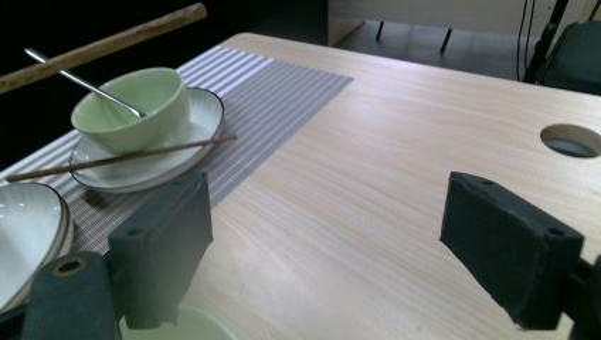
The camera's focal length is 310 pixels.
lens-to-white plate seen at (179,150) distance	34.1 cm
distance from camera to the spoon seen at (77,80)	34.8 cm
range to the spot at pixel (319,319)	21.2 cm
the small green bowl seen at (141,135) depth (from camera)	30.3 cm
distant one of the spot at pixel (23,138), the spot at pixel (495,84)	The spot at pixel (23,138)
